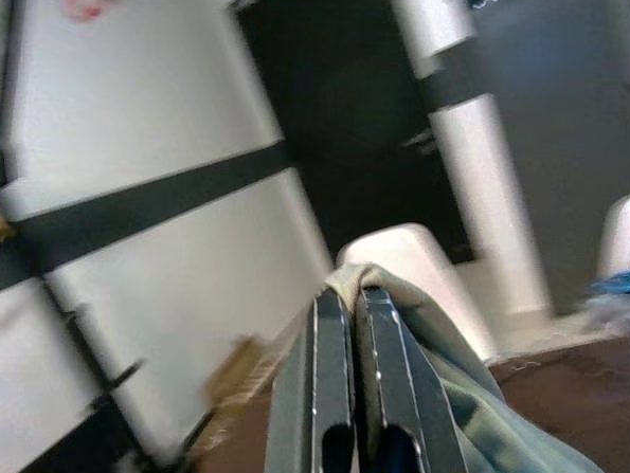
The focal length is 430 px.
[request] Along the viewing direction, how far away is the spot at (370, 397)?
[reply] Approximately 7.5 cm.
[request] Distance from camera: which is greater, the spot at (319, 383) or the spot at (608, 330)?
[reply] I'd go with the spot at (608, 330).
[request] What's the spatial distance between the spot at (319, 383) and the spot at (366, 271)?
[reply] Roughly 4.1 cm.
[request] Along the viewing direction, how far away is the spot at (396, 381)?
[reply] Depth: 7.5 cm.
